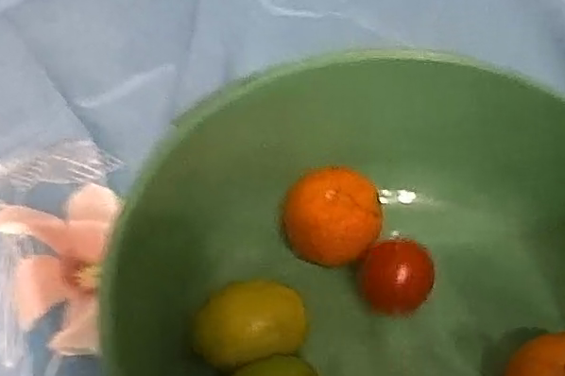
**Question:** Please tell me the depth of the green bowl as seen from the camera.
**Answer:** 24.4 cm

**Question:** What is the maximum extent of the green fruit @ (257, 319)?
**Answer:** 4.4 cm

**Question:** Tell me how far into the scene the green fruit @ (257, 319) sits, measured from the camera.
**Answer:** 21.2 cm

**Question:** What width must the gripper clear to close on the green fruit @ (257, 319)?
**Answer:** 3.0 cm

